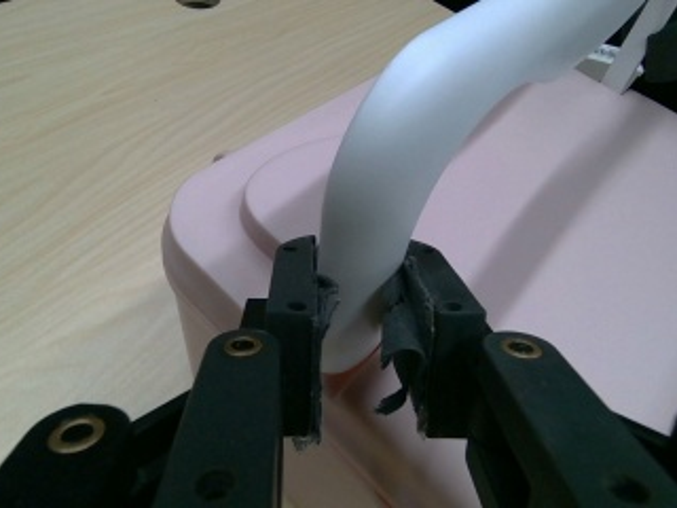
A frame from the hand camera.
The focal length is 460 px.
[INFO] pixel <612, 168> depth value: 7.3 inches
[INFO] depth reading for pixel <379, 282>: 3.6 inches
[INFO] viewer distance to pixel <248, 363>: 2.6 inches
[INFO] closer to viewer pixel <227, 149> vs pixel <358, 153>: Pixel <358, 153>
[INFO] pixel <337, 470> depth value: 4.3 inches
[INFO] estimated depth of pixel <443, 276>: 3.4 inches
